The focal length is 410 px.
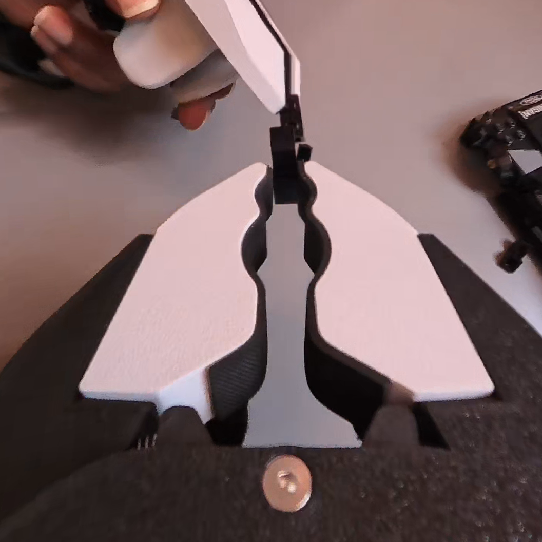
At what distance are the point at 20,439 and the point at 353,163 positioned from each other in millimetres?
204

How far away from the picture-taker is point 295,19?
259 mm

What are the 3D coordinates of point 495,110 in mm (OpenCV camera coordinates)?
(130, -92, 220)

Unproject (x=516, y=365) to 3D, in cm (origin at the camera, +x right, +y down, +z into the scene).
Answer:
(4.0, 1.5, 6.9)

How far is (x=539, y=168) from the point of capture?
0.661ft

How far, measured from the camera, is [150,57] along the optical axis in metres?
0.15

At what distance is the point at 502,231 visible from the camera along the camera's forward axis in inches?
8.71

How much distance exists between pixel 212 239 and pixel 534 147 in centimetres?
19.7

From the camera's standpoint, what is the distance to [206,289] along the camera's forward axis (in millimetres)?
84

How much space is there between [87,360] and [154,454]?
0.077 ft

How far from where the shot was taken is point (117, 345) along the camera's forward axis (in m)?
0.07

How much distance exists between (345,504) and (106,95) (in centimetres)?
25.4

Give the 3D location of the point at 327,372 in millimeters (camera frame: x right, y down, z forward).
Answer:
(10, 16, 75)

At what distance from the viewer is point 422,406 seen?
0.07 meters

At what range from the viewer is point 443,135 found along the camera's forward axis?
23.6cm

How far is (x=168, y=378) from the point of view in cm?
7.0
